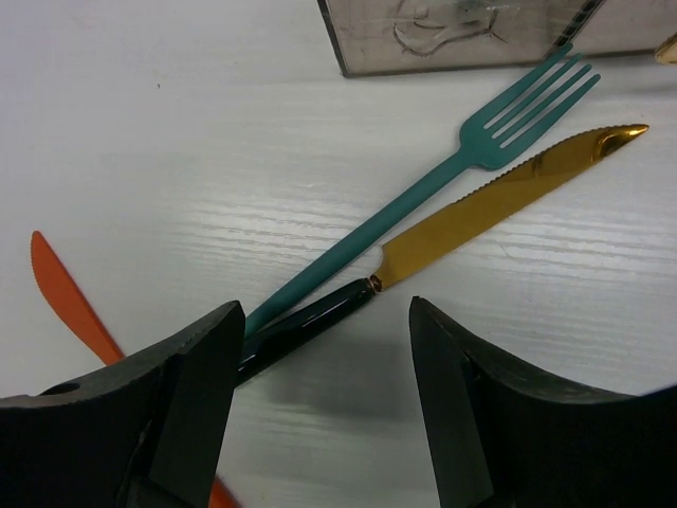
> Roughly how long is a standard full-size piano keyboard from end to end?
A full 88-key piano keyboard is a little over 1.2 metres long.
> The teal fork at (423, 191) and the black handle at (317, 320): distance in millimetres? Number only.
62
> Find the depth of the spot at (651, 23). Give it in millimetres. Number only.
129
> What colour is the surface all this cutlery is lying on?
White
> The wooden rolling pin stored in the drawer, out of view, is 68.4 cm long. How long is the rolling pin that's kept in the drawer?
68.4 cm
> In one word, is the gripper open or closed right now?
Open
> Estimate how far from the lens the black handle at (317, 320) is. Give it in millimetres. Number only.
156
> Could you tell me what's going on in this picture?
A black gripper is held over a pale surface with some colourful cutlery on it. A teal fork lies beside a knife with a gold blade and a black handle, and an orange knife is off to the left. Part of a see-through container shows at the top.
